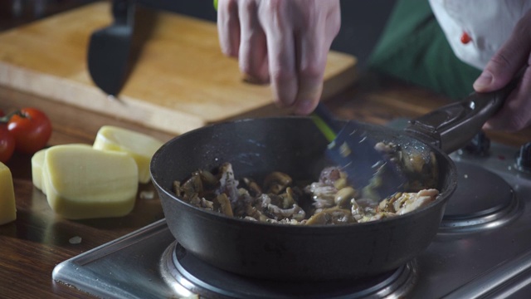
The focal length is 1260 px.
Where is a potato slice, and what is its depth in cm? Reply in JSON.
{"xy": [89, 182], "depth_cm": 114.0}
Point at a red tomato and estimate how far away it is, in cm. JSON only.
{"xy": [30, 129], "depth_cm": 127.3}
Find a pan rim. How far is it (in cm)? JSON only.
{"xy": [314, 227], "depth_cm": 93.0}
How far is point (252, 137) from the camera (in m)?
1.150
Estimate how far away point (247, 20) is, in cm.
104.3
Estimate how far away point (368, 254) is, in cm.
95.3
